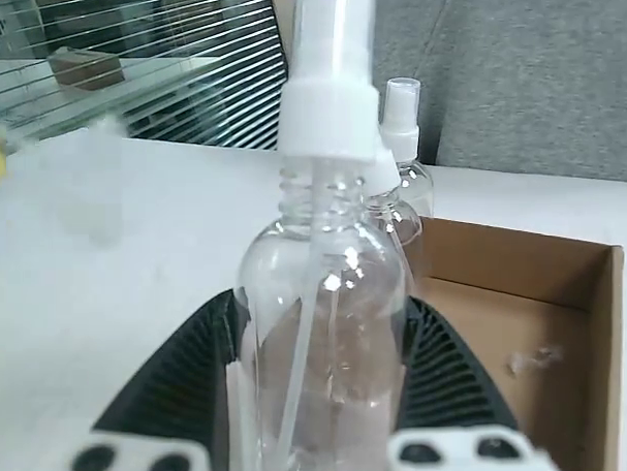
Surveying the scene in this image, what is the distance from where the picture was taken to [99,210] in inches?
19.06

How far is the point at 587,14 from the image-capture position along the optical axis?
1.104ft

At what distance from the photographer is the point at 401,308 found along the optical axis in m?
0.119

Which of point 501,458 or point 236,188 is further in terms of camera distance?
point 236,188

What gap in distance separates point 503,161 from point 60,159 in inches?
21.11

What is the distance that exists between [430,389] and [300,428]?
0.158ft

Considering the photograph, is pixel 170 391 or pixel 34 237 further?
pixel 34 237

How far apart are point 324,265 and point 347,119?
3.4cm

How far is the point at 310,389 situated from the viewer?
0.395 feet

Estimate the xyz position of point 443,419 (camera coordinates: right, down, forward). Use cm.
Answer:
(2.4, 3.3, 8.4)

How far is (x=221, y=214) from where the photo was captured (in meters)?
0.448

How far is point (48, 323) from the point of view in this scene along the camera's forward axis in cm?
34.8

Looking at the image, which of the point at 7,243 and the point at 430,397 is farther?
the point at 7,243

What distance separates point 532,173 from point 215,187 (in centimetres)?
31.3

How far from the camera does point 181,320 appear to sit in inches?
13.08

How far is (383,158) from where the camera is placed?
0.210 metres

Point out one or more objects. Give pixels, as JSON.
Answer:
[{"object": "clear bottle", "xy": [320, 331]}]

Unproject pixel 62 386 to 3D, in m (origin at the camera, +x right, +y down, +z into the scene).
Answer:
(-0.156, 0.094, 0.297)
